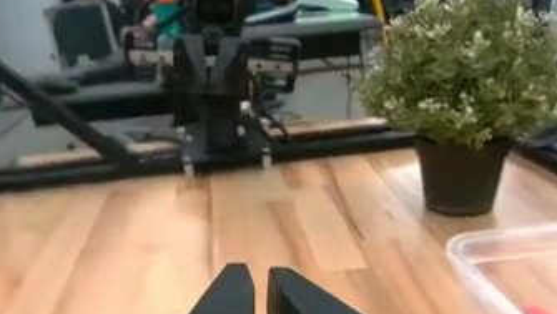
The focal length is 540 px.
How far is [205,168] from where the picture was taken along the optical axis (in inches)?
29.24

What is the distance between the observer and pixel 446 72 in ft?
1.600

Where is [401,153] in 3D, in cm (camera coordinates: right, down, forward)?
(16.1, -0.3, 75.9)

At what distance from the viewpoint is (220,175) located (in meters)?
0.735

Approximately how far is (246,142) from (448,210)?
304mm

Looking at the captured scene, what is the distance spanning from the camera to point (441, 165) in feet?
1.774

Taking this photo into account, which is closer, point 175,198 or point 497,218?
point 497,218

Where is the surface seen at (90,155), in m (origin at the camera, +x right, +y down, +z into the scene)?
(-0.293, -0.003, 0.807)

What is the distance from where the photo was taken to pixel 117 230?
1.922ft

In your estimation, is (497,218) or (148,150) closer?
(497,218)

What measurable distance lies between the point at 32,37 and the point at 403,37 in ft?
14.953

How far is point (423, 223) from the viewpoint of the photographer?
0.556m

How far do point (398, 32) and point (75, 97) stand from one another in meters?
0.751

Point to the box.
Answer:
(497, 268)

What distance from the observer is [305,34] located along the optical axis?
105.1 cm

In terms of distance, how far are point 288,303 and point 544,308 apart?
395 mm

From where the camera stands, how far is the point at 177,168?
0.751 metres

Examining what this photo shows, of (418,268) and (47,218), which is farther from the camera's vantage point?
(47,218)
